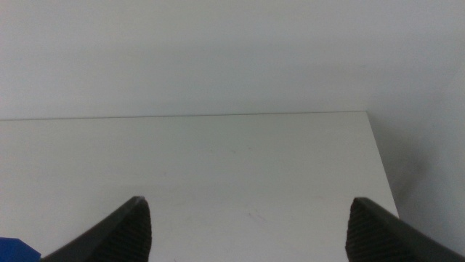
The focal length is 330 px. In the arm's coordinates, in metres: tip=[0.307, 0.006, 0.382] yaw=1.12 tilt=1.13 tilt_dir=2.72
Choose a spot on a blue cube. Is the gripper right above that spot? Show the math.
Blue cube: at (15, 250)
Where the gripper would land: below the picture
Gap right in the picture ≈ -0.279 m
Gap up in the picture ≈ 0.107 m
Picture right, in the arm's axes = (cos(yaw), sin(yaw)) = (cos(1.12), sin(1.12)) = (0.436, 0.900)
Picture up, in the arm's axes = (-sin(yaw), cos(yaw)) = (-0.900, 0.436)
Move = gap right * picture right + gap up * picture up = -0.279 * (0.436, 0.900) + 0.107 * (-0.900, 0.436) = (-0.218, -0.204) m
Target = tip + move = (0.307, 0.006) + (-0.218, -0.204) = (0.089, -0.198) m
Length of the move = sqrt((-0.218)^2 + (-0.204)^2) = 0.299 m
Lined up (within 0.02 m)? 0.299 >= 0.02, so no
